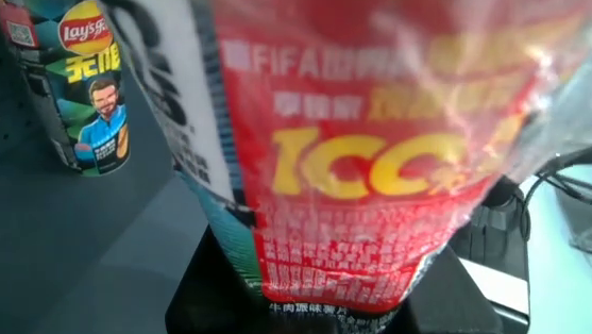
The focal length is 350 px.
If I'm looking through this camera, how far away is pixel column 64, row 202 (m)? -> 0.323 m
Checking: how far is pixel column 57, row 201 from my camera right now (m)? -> 0.322 m
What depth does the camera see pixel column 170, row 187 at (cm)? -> 36.7 cm
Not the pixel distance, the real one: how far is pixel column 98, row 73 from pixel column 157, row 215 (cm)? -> 14.1 cm
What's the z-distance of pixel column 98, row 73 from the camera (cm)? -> 28.3 cm
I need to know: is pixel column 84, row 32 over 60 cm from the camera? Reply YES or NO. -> NO
